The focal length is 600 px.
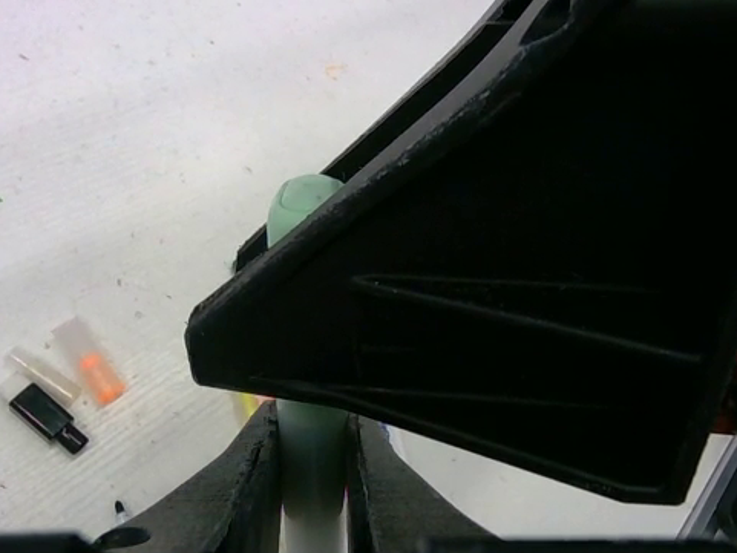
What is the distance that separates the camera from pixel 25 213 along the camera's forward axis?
0.281 metres

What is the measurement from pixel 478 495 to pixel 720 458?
205mm

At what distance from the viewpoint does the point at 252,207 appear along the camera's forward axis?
335 mm

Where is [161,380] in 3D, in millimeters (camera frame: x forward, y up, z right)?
(274, -49, -96)

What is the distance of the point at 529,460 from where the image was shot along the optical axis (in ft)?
0.285

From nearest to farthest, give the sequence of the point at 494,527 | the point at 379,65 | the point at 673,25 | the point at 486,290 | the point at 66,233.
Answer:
the point at 673,25 < the point at 486,290 < the point at 66,233 < the point at 494,527 < the point at 379,65

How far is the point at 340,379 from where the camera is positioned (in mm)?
99

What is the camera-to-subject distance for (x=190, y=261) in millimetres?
306

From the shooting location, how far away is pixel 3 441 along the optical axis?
9.32 inches

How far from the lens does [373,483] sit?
9.1 centimetres

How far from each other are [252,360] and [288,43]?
13.61 inches

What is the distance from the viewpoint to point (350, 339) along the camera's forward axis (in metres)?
0.096

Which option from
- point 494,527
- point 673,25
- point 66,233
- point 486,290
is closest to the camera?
point 673,25

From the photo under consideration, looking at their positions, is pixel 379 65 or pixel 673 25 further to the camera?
pixel 379 65

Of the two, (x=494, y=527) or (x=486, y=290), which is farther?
(x=494, y=527)

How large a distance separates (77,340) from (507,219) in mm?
241

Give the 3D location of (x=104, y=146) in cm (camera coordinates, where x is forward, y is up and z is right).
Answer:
(31.4, 6.8, -13.8)

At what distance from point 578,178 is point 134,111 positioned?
0.309 m

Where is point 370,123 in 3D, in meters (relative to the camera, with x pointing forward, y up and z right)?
(0.401, 0.101, 0.001)

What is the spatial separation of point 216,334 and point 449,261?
0.043m

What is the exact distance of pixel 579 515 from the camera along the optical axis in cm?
33.9

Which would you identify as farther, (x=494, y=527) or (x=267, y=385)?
(x=494, y=527)
